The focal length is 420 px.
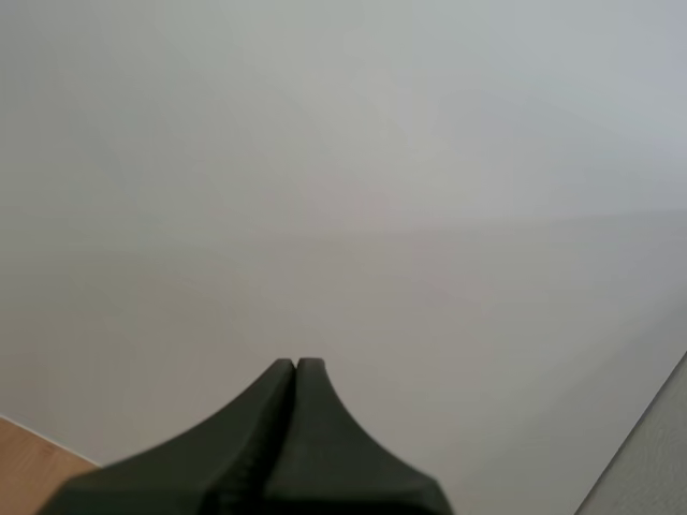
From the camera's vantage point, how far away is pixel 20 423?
15.50 inches

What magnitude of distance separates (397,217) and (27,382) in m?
0.388

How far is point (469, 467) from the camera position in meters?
0.457

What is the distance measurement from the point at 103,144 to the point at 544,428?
53.8cm

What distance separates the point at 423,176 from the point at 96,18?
32.5cm

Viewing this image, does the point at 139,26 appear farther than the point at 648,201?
No

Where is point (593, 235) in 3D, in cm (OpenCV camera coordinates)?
(26.4, -2.8, 44.2)

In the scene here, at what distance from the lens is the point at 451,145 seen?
41.3cm

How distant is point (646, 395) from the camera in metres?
0.472

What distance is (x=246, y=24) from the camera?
0.375 m

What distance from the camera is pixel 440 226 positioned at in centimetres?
42.0

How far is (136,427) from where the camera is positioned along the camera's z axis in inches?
16.03

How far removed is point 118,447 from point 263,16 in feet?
1.432

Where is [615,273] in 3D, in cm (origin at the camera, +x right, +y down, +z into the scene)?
(29.6, 1.2, 45.2)

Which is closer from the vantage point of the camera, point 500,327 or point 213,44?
point 213,44

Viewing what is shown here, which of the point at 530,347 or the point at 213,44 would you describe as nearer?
the point at 213,44

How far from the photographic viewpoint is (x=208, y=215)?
390 mm

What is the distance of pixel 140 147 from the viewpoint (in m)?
0.376

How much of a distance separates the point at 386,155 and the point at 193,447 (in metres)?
0.373

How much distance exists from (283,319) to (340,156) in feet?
0.552

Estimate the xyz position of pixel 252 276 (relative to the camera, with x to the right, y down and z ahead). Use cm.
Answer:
(-9.0, 1.4, 40.2)
